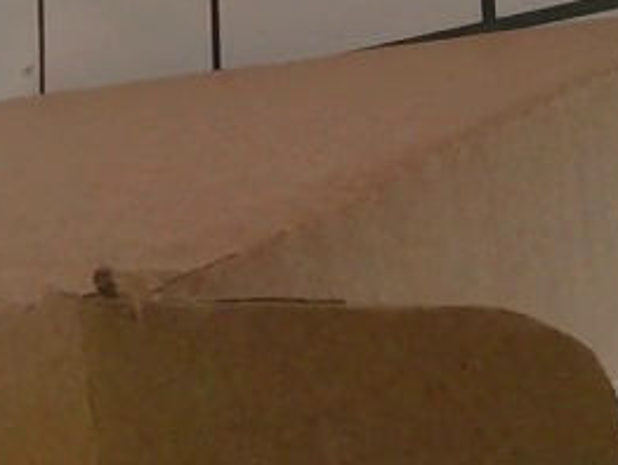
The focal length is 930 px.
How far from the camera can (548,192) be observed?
126 millimetres

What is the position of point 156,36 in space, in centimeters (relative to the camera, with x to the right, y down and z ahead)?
(-5.3, -6.9, 32.3)

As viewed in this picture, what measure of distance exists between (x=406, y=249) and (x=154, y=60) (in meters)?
0.241

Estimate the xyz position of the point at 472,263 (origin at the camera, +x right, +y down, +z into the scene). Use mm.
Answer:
(19, 4, 111)

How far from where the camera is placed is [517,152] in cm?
11.8

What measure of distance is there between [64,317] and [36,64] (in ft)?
1.055

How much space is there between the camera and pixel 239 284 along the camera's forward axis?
0.262ft

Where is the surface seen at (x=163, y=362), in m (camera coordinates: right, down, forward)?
(-0.011, 0.010, 0.071)

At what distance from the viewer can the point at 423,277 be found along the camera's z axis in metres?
0.103

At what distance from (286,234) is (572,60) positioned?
9.3 cm

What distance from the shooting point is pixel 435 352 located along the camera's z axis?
0.081 m

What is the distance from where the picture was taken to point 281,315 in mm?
75

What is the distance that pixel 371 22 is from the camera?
0.863 ft

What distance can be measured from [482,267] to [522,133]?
19 mm

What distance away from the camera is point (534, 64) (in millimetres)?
161

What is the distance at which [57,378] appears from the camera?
72mm
